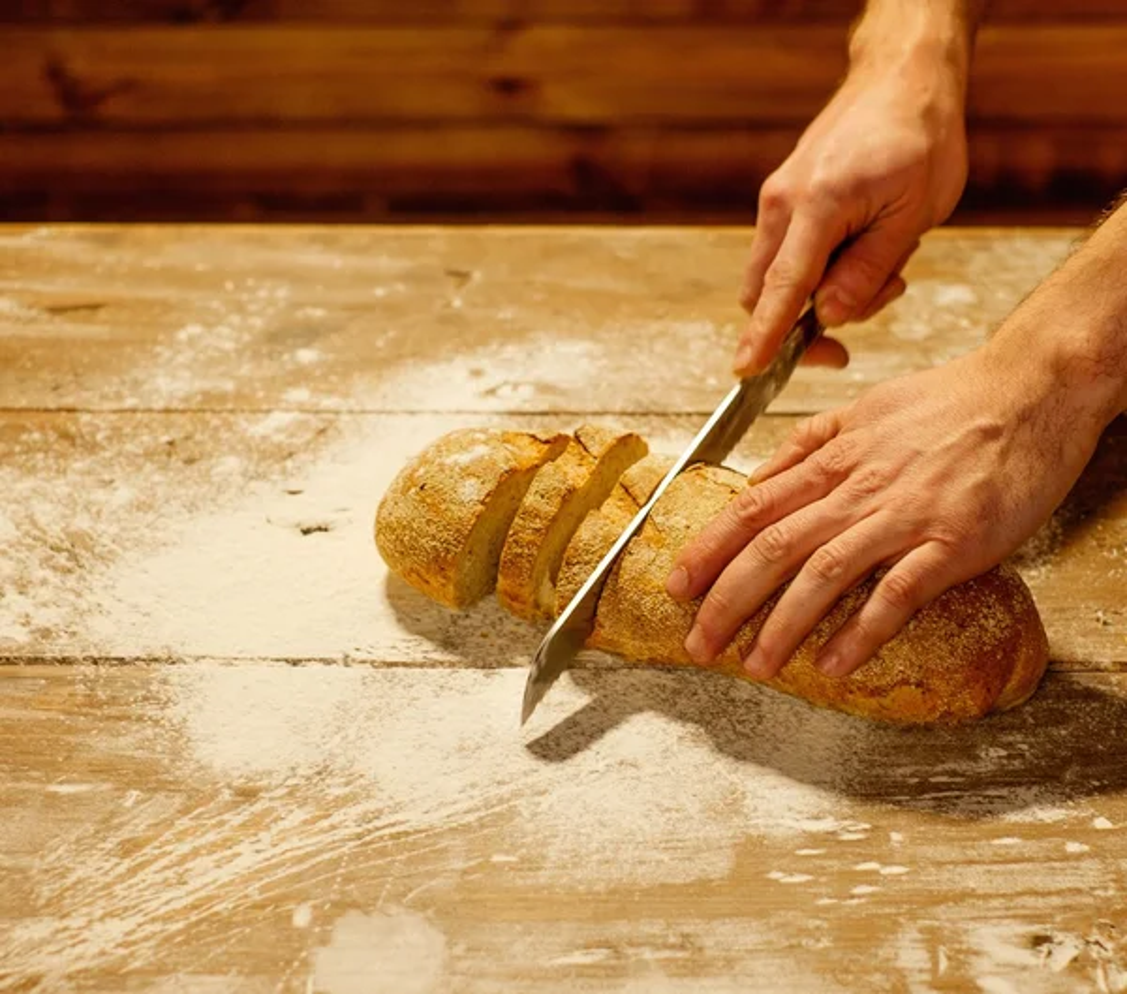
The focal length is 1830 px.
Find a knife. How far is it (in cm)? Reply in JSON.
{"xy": [697, 450], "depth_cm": 74.9}
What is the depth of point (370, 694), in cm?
70.2
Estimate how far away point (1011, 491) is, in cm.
66.6
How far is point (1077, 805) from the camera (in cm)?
65.0
